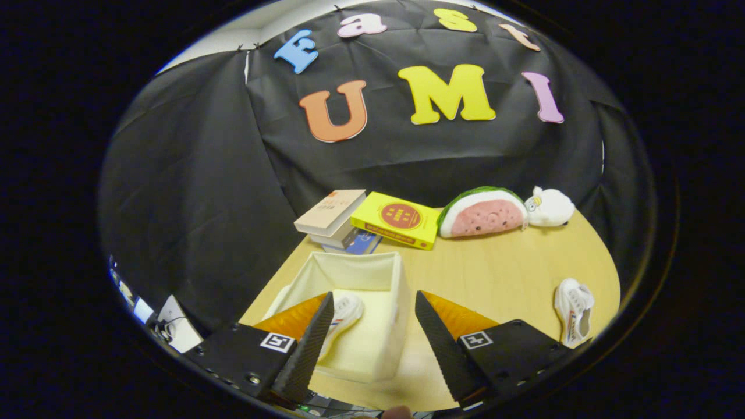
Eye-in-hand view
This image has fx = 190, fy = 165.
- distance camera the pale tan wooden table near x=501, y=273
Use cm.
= 37.1
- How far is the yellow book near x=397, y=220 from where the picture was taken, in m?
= 0.567
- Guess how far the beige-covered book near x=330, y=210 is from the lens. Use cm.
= 65.0
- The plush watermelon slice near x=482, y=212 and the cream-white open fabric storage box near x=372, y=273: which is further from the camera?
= plush watermelon slice
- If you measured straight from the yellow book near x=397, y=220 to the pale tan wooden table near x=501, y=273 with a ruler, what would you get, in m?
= 0.350
